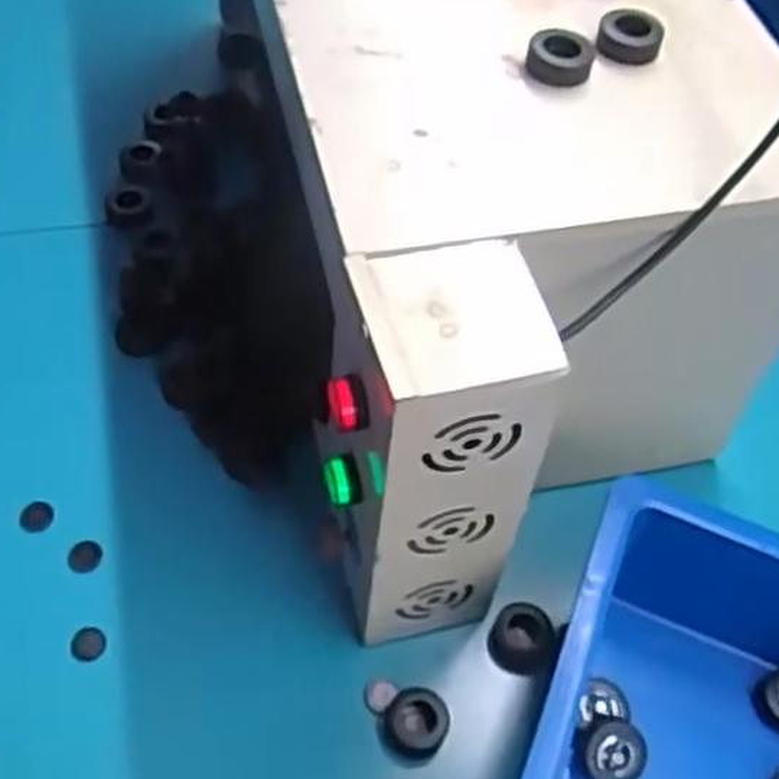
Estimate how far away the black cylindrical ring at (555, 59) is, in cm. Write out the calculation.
Edges: (525, 57), (595, 57)
True span ≈ 4.1 cm
Span in the image = 595 − 525 = 70 px
Focal length ≈ 1040 px
Distance = focal length × true span ÷ span in the image = 1040 × 4.1 ÷ 70 = 60.9 cm
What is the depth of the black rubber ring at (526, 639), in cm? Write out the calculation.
Edges: (521, 601), (521, 676)
True span ≈ 4.9 cm
Span in the image = 676 − 601 = 75 px
Distance = focal length × true span ÷ span in the image = 1040 × 4.9 ÷ 75 = 67.9 cm
